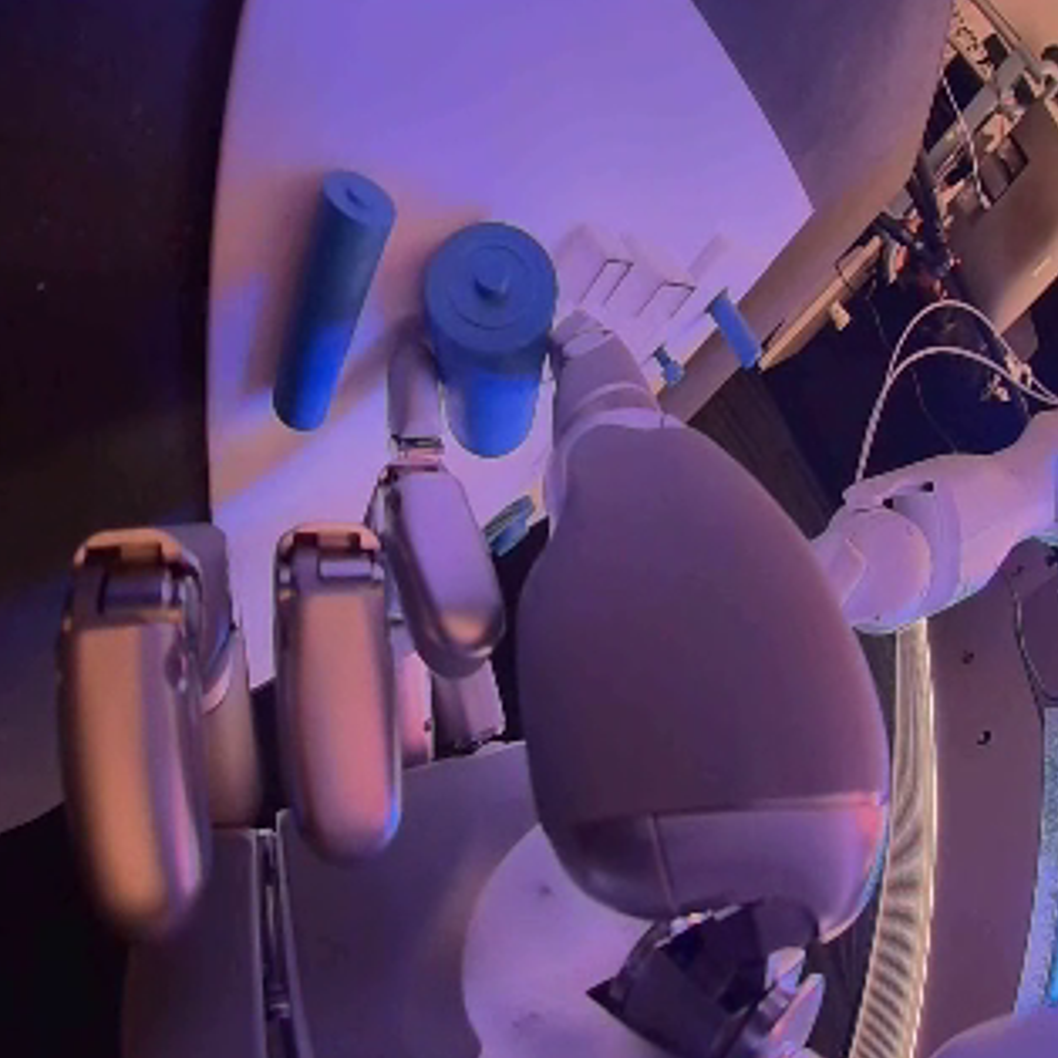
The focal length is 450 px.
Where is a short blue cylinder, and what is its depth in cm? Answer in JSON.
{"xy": [352, 220], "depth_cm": 7.2}
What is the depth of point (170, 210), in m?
0.063
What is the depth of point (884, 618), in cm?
28.8
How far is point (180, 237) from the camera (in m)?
0.068
